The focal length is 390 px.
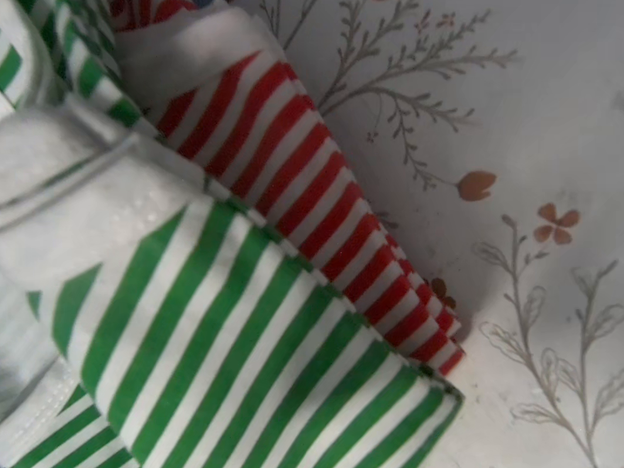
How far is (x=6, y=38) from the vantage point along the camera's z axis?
0.132 metres

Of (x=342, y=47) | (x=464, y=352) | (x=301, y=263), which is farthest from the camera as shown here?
(x=342, y=47)

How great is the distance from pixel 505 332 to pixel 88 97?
0.429 feet

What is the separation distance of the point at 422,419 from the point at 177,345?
0.063 meters

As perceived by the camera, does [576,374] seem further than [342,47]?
No

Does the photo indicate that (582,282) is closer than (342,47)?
Yes

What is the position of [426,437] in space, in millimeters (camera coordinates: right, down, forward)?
(30, 50, 95)

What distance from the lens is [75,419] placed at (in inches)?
6.19

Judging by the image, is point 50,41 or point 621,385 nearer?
point 621,385

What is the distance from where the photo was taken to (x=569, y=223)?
0.346ft

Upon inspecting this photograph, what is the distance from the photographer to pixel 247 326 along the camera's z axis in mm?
96

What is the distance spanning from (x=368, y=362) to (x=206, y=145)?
0.233 ft

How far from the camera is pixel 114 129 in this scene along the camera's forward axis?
9.8 centimetres

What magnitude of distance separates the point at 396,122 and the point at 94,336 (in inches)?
4.14

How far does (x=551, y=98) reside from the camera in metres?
0.108

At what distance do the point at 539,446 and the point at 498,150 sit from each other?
0.292ft

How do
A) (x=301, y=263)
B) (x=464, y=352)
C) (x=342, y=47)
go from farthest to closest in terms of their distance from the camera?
(x=342, y=47), (x=464, y=352), (x=301, y=263)

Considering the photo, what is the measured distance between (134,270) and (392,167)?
8.5 centimetres

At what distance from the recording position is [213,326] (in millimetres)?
96

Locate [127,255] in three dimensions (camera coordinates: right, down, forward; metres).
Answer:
(-0.039, 0.005, 0.094)

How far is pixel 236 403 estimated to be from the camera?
0.327ft

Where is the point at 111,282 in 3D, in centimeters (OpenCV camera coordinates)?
(-4.4, 1.1, 9.6)

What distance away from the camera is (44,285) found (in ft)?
0.323
